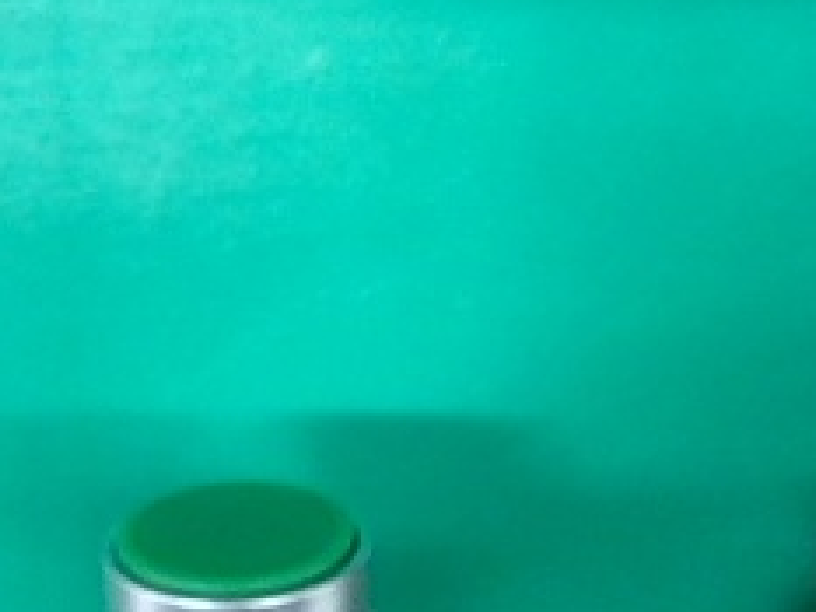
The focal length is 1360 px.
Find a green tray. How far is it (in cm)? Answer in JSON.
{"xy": [646, 106], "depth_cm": 15.2}
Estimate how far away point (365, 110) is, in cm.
15.5
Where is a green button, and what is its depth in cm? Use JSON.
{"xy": [239, 536], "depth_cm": 14.2}
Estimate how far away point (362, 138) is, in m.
0.157
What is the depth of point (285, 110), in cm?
15.6
